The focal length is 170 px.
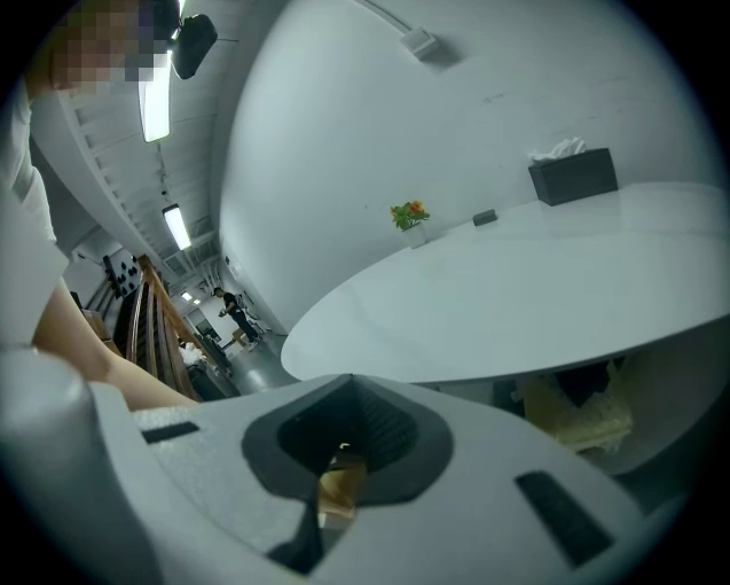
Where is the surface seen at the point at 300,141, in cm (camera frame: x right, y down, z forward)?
(-31.2, -75.3, 66.6)

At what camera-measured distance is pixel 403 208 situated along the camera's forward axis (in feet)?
1.64

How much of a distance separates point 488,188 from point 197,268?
486.9 centimetres

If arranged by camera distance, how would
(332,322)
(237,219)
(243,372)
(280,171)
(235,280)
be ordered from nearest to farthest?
(332,322)
(280,171)
(237,219)
(243,372)
(235,280)

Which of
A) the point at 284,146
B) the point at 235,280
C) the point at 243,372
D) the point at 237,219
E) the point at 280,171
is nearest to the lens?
the point at 284,146

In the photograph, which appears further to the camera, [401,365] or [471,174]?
[471,174]

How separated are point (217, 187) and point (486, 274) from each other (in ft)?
8.88

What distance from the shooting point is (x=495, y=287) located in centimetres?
19.5

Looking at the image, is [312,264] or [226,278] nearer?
[312,264]

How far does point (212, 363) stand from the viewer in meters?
1.69

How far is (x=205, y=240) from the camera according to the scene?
8.168ft

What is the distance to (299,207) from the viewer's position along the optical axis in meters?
0.94

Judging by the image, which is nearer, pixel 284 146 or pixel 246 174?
pixel 284 146

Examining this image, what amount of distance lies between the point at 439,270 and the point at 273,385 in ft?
7.28

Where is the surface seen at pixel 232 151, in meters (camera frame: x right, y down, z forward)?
(-1.137, -1.222, 1.004)

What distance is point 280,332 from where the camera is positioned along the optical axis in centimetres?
309.6

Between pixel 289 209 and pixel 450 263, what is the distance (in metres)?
1.06

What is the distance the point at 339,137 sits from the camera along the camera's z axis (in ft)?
1.86

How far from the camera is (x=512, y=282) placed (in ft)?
0.60

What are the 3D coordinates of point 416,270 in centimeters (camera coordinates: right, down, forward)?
(12.1, -5.2, 39.6)

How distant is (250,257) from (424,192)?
7.049ft

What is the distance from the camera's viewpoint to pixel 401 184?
567 millimetres

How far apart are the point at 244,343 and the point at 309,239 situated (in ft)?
13.10
